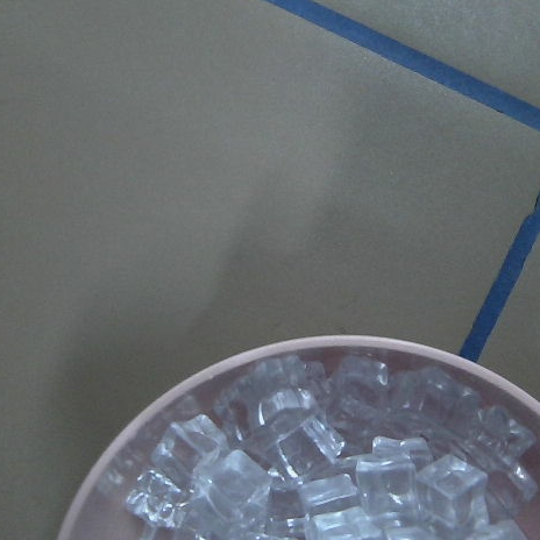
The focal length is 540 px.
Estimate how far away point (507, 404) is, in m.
0.19
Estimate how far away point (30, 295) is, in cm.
27.7
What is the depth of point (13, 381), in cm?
27.7
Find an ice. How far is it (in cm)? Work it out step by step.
Position in the image: (334, 494)
Opposite edges: (302, 501), (356, 488)
Size in the image = sqrt((356 - 302)**2 + (501 - 488)**2) = 56 px
Real size ~ 2.2 cm
Depth = focal length * real size / size in the image = 540 * 2.2 / 56 = 21.2 cm
